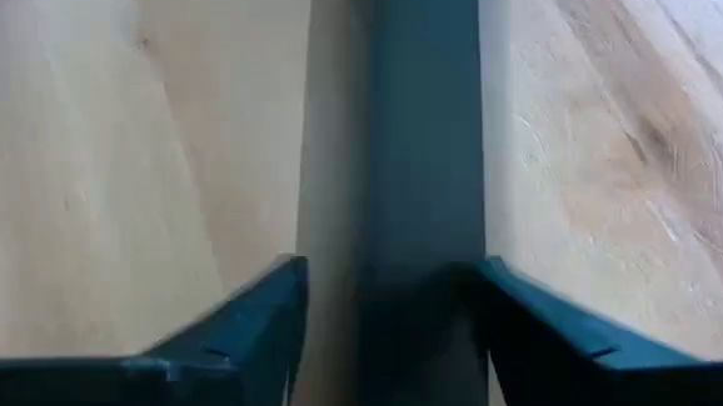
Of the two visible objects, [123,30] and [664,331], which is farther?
[123,30]

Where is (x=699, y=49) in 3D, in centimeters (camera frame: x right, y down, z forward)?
(15.1, -6.9, 18.4)

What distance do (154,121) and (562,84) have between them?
0.17 m

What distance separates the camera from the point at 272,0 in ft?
0.60

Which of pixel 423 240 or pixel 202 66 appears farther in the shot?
pixel 202 66

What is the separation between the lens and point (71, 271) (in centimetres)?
15.0

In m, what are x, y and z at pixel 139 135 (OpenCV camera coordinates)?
(-0.092, -0.028, 0.165)

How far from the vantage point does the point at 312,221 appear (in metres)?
0.16

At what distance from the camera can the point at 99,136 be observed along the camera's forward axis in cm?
16.4

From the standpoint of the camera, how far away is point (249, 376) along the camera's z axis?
0.06 meters

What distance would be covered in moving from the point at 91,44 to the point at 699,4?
27.6cm

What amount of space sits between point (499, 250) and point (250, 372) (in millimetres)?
119

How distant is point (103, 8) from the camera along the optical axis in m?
0.18

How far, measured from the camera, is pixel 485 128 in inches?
6.74

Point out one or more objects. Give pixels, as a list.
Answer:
- strip [419, 169]

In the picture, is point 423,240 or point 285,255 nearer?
point 423,240

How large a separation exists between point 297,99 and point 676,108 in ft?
0.53

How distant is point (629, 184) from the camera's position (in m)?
0.17
